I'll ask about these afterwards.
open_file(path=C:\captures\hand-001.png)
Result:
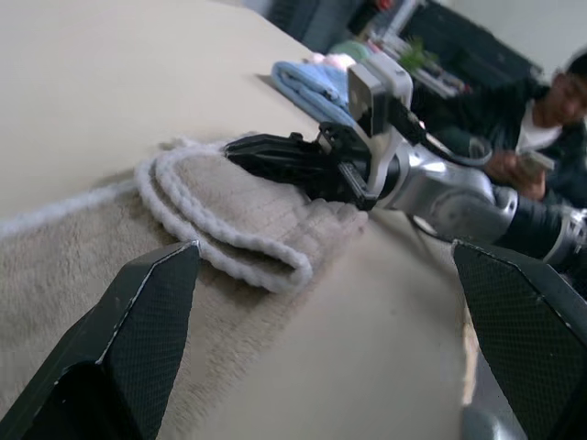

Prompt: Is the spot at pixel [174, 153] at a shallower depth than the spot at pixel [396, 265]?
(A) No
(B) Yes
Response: B

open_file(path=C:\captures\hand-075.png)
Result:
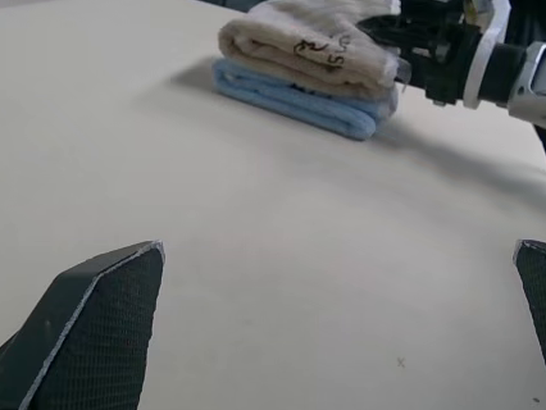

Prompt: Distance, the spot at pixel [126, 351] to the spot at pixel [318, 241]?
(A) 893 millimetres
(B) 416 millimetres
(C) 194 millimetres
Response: C

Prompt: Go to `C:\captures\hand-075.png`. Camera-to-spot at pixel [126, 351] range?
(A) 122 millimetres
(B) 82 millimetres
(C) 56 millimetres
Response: B

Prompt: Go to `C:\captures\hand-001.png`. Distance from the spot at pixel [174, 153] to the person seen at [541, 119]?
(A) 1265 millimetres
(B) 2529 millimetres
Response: A

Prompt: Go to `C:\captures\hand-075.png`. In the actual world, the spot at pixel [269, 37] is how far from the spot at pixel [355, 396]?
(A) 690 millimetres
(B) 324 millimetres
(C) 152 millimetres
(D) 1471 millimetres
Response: B

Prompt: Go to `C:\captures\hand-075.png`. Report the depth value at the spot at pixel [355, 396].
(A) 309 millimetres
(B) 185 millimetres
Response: B

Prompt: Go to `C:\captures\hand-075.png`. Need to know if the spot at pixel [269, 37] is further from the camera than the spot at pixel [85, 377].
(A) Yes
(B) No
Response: A

